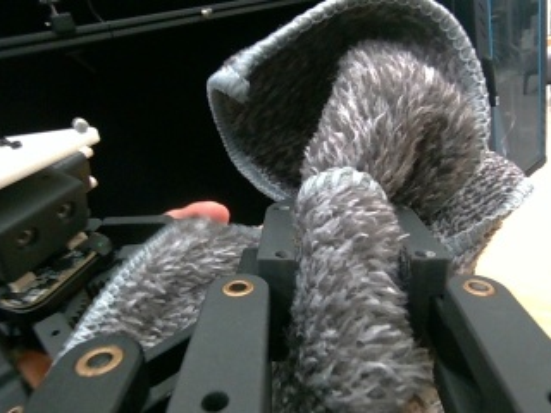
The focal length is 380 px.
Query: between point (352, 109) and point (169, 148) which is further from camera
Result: point (169, 148)
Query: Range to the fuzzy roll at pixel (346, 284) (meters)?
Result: 0.071
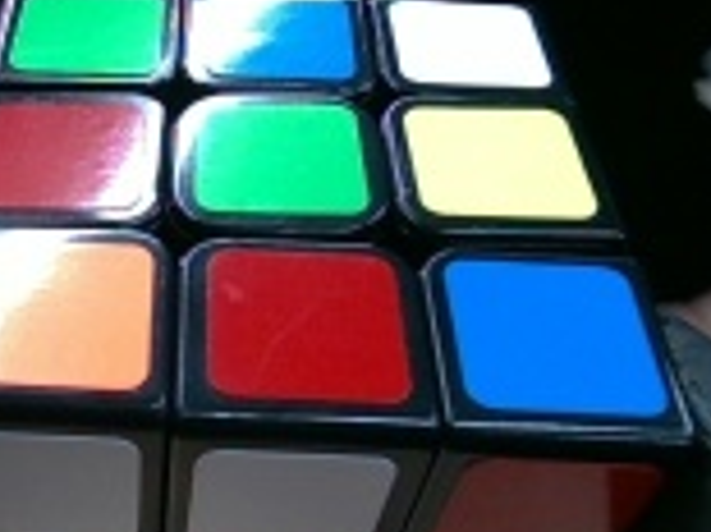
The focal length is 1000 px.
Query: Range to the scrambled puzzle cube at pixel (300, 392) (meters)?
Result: 0.077
